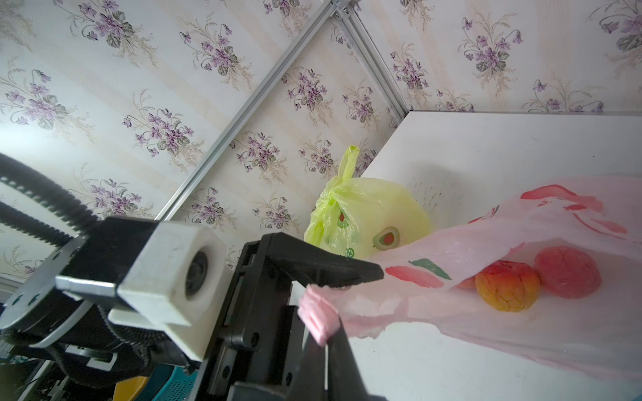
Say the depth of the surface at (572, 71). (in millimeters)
403 millimeters
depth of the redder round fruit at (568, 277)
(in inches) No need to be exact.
11 inches
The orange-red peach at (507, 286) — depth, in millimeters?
287 millimeters
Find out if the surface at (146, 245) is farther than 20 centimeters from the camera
No
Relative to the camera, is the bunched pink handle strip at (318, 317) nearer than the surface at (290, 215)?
Yes
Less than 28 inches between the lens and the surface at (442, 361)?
Yes
